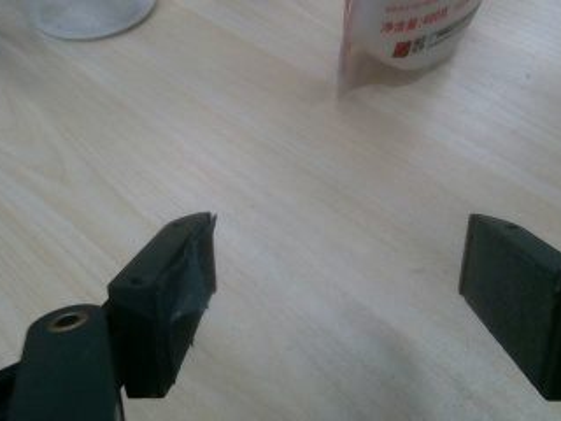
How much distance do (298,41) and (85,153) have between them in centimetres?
13.2

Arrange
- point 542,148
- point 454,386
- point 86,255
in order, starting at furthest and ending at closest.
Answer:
point 542,148 > point 86,255 > point 454,386

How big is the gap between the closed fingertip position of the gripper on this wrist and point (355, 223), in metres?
0.04

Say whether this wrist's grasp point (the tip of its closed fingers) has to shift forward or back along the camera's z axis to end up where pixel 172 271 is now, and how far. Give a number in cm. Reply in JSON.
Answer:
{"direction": "back", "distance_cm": 4.0}

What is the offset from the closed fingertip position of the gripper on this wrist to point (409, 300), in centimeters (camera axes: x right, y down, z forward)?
(3.1, 2.6, 2.2)

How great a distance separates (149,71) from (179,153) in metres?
0.07

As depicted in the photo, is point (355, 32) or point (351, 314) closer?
point (351, 314)

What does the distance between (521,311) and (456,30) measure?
166mm

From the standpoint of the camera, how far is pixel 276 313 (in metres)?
0.13

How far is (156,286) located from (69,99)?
179mm

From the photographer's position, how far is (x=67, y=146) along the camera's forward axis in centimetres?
18.4

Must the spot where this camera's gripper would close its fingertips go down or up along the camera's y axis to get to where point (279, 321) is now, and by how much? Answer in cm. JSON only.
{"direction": "down", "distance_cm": 3.2}

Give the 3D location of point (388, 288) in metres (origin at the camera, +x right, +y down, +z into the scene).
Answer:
(0.039, 0.028, 0.137)

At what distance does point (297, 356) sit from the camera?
0.13 m

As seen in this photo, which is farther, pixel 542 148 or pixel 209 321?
pixel 542 148

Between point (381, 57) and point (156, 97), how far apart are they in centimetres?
11.6

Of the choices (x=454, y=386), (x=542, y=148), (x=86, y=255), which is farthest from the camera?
(x=542, y=148)

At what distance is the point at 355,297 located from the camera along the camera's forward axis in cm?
13.6

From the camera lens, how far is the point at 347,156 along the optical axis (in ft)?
0.57

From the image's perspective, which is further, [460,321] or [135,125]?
[135,125]

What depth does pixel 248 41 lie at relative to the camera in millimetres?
226

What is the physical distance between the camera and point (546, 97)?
191 millimetres

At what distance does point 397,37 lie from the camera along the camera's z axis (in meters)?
0.17

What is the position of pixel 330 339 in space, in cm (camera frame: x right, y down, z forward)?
(1.7, 4.4, 12.8)

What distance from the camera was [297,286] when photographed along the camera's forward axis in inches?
5.48

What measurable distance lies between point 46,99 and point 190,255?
175 millimetres

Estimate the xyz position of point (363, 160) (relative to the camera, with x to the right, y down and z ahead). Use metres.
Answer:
(0.038, -0.023, 0.172)
